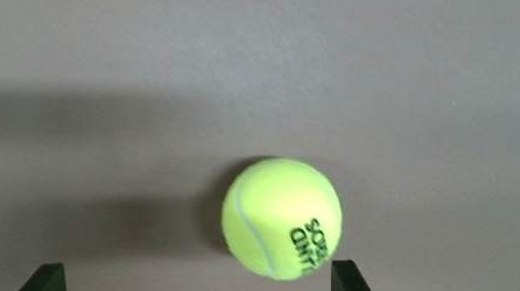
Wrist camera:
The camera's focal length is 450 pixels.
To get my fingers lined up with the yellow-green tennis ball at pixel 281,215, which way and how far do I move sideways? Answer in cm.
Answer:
3.8 centimeters to the right
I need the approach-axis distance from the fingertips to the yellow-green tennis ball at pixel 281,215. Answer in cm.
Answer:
Roughly 6.7 centimeters
